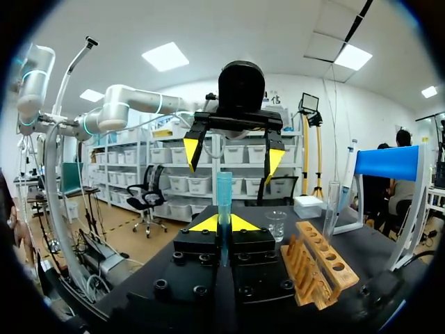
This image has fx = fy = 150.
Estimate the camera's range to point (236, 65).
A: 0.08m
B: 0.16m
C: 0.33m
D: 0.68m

B

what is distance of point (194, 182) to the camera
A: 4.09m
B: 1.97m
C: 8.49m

B

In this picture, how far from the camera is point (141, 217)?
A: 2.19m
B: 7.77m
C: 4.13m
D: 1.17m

A

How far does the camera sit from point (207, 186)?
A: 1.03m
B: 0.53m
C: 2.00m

C

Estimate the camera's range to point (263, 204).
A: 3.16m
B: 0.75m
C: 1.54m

C

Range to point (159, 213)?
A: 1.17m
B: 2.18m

B

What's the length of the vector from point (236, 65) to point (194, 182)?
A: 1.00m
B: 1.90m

B

